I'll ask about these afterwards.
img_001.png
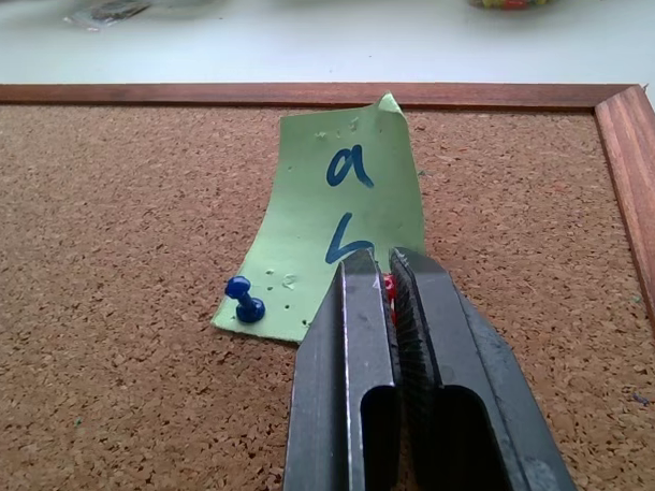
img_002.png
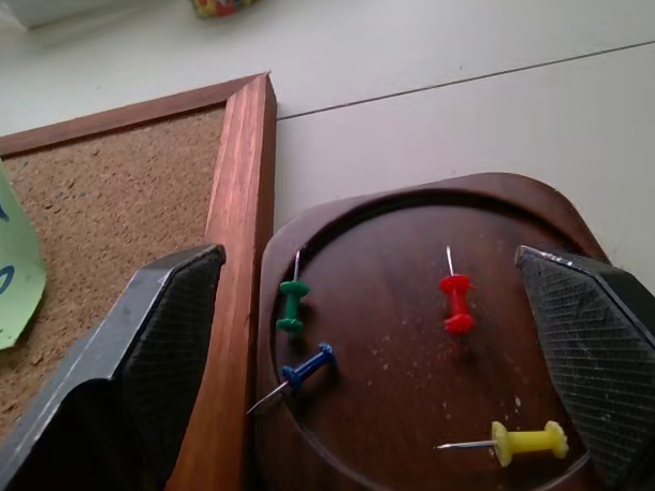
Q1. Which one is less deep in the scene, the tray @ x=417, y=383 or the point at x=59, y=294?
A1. The tray @ x=417, y=383

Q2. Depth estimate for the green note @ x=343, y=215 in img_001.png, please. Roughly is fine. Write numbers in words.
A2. Thirteen centimetres

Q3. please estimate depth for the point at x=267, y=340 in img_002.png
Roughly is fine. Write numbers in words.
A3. Eleven centimetres

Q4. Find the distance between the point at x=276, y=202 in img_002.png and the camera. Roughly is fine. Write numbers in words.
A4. Sixteen centimetres

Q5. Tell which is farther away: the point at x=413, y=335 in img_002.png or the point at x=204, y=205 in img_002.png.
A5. The point at x=204, y=205 in img_002.png

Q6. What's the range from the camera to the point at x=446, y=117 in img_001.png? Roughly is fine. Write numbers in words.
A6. Sixteen centimetres

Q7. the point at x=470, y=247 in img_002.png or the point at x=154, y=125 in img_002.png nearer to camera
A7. The point at x=470, y=247 in img_002.png

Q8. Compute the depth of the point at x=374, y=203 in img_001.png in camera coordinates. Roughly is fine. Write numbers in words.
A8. Twelve centimetres

